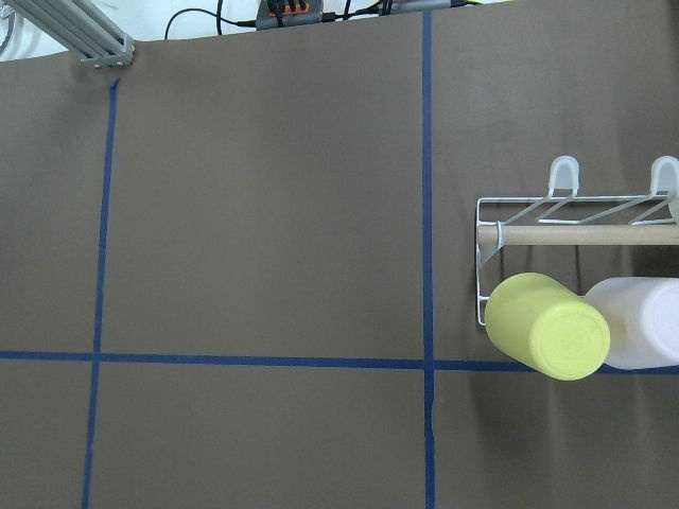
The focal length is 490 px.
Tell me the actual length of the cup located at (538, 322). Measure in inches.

3.9in.

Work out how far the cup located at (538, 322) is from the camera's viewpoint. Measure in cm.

34.2cm.

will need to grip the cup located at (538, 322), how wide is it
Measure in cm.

6.3cm.

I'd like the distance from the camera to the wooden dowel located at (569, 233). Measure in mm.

335mm.

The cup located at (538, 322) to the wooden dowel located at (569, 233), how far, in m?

0.065m.

